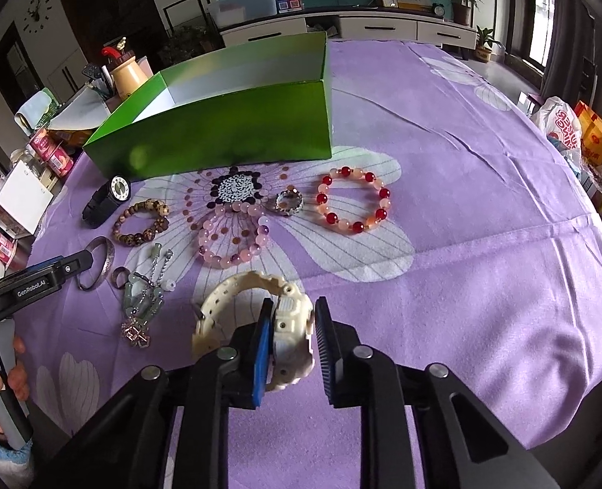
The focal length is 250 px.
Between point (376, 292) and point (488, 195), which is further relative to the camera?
point (488, 195)

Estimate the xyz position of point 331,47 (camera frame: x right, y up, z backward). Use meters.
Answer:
(0.066, 0.410, -0.401)

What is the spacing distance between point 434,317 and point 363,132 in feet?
0.584

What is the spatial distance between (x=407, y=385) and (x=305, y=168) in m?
0.176

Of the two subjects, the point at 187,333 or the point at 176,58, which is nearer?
the point at 187,333

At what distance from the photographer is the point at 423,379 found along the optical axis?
0.065 meters

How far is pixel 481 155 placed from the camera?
0.613 feet

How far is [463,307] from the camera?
0.412 feet

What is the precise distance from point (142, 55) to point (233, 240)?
3948mm

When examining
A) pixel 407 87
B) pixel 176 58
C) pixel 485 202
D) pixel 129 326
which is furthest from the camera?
pixel 176 58

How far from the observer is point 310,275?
154 mm

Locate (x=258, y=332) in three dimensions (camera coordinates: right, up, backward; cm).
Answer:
(-1.6, -3.3, -9.0)

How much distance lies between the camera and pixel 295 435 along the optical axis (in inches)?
4.11

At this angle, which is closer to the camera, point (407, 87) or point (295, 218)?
point (295, 218)

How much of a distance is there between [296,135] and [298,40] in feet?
0.668

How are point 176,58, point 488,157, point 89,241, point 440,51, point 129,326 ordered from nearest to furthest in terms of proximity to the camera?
point 129,326 < point 488,157 < point 89,241 < point 440,51 < point 176,58

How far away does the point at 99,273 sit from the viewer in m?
0.175

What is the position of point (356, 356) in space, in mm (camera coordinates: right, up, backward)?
(18, -36, -74)

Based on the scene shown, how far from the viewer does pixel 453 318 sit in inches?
4.87

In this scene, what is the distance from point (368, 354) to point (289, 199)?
138 mm

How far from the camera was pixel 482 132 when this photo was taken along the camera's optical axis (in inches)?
8.06

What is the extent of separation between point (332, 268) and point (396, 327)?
5.4 centimetres

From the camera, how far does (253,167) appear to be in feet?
0.707
